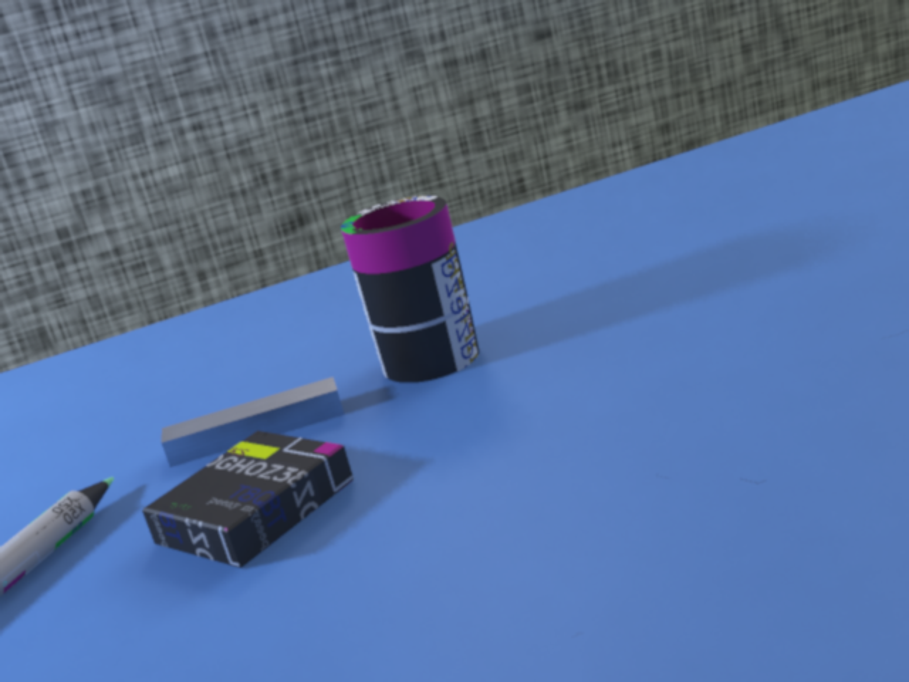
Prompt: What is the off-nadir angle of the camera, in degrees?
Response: 68

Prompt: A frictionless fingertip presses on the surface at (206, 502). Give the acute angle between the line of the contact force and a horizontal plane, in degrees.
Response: 90

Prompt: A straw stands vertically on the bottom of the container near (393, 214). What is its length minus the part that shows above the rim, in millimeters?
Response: 61

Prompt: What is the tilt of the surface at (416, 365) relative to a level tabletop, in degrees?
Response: 88

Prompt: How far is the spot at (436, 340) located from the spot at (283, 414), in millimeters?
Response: 66

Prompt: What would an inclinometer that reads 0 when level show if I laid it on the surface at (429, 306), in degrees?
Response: 89

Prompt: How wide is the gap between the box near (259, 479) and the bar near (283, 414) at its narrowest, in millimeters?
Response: 24

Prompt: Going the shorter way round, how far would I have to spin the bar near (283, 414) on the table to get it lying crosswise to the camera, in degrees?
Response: 13

